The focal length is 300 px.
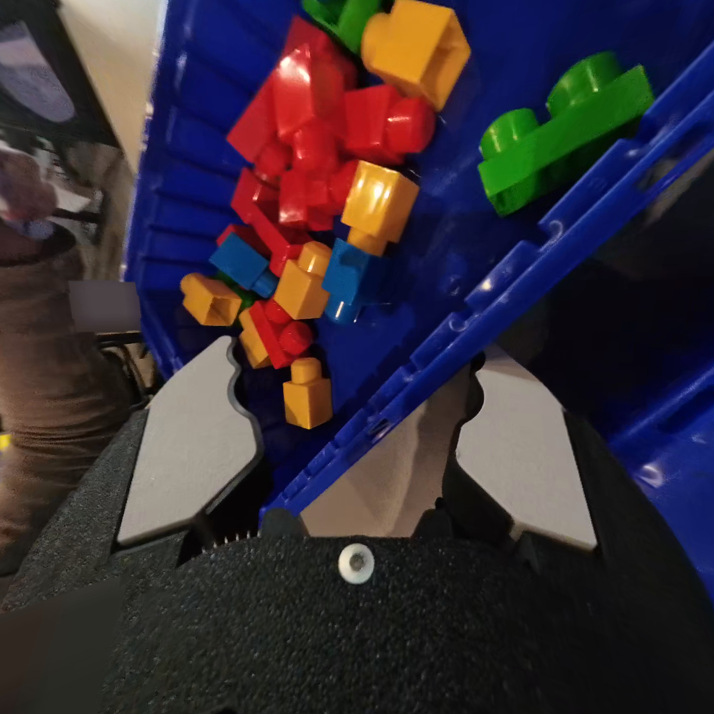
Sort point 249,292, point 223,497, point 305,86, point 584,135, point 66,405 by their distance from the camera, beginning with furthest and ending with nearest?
point 66,405 > point 249,292 > point 305,86 > point 584,135 > point 223,497

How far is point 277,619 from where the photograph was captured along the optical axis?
0.043 m

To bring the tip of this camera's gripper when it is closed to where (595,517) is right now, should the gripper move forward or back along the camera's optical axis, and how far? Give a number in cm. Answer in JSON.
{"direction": "back", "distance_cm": 8.4}

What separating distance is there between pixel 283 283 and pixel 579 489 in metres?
0.233

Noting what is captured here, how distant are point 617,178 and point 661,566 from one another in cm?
8.9

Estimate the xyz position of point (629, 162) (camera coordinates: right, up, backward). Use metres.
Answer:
(0.070, 0.050, -0.077)

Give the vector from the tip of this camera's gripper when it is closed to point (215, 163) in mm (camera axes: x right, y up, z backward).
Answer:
(-116, 150, -106)

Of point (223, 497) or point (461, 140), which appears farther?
point (461, 140)

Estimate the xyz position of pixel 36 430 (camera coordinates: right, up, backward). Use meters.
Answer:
(-0.364, -0.084, -0.340)

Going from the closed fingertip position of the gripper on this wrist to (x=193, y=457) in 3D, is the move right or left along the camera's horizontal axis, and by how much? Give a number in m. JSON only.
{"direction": "left", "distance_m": 0.038}

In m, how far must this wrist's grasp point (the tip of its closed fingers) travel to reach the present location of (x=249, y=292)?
0.196

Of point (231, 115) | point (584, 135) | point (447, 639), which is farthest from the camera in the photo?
point (231, 115)

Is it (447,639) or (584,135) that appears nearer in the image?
(447,639)

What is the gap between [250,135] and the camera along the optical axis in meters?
0.209

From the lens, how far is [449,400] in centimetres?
21.6

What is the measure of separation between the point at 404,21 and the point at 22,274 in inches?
12.64

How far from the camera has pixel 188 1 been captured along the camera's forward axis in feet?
0.584

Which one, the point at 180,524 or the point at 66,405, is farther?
the point at 66,405

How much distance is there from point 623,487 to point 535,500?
0.067 feet

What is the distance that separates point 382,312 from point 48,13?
9.80 inches

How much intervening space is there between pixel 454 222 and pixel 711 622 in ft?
0.641

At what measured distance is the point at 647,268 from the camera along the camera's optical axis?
0.482ft

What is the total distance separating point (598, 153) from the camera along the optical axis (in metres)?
0.135

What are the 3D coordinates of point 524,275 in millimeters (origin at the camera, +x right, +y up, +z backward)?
(49, 24, -88)

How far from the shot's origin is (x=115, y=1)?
41.0 cm

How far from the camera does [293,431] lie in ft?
0.914

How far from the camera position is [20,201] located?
0.653 feet
